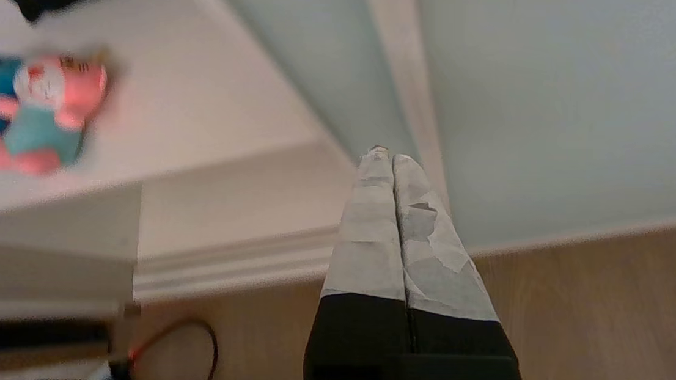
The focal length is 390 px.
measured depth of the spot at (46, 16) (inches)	27.0
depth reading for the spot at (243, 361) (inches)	39.0
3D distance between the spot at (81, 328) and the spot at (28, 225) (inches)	16.7
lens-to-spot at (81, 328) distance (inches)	42.8
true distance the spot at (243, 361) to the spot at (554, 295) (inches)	29.7
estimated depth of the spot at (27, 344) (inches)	36.0
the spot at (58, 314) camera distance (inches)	37.2
